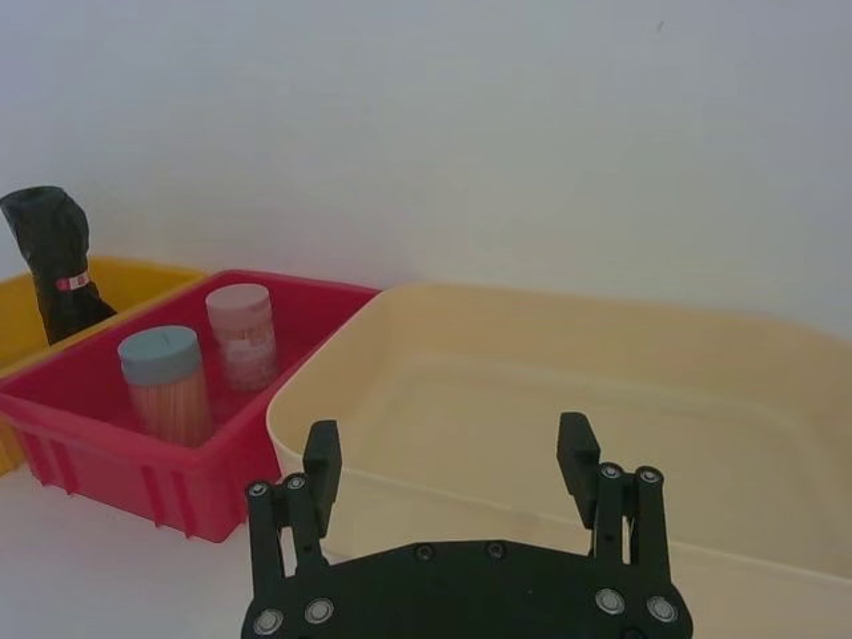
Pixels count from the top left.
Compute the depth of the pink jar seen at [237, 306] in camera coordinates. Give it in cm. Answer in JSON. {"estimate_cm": 40.6}
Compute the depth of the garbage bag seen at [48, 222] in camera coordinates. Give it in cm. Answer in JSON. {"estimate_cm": 40.2}
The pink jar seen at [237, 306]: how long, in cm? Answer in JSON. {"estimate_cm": 8.7}
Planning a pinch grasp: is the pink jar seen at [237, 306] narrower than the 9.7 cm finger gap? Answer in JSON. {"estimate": true}
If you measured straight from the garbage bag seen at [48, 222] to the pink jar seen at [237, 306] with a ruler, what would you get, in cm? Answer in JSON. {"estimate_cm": 16.0}
